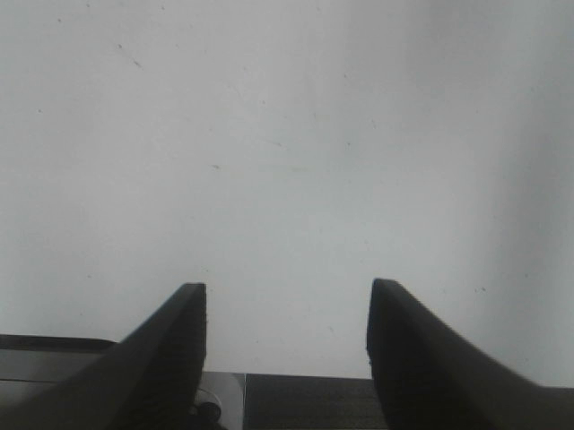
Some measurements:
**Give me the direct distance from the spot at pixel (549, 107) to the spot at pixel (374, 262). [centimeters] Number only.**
15.3

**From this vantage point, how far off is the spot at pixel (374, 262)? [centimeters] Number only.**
32.2

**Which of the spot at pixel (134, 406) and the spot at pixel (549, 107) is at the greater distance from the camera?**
spot at pixel (549, 107)

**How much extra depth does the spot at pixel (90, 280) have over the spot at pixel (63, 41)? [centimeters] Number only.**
4.6

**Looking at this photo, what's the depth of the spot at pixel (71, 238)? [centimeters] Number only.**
30.9

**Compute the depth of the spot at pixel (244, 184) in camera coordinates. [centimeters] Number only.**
30.3

